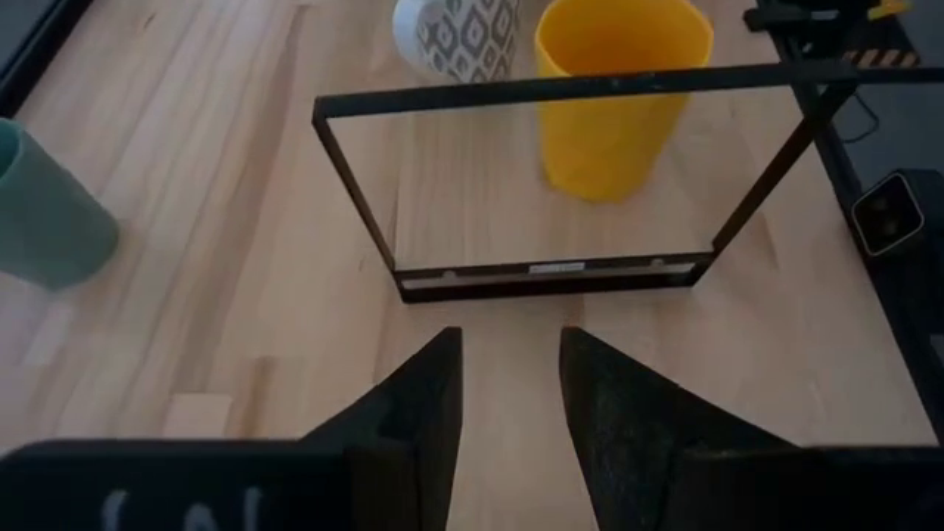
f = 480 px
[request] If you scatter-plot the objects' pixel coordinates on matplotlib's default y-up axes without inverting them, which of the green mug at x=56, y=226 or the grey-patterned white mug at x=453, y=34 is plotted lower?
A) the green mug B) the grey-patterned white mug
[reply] B)
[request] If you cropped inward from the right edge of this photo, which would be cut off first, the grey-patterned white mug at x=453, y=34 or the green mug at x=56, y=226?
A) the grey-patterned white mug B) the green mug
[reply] A)
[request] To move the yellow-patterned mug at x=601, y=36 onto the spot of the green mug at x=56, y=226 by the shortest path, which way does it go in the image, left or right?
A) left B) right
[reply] A)
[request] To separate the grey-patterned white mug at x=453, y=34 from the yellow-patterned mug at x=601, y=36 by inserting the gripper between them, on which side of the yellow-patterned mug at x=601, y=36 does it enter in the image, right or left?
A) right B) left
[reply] B)
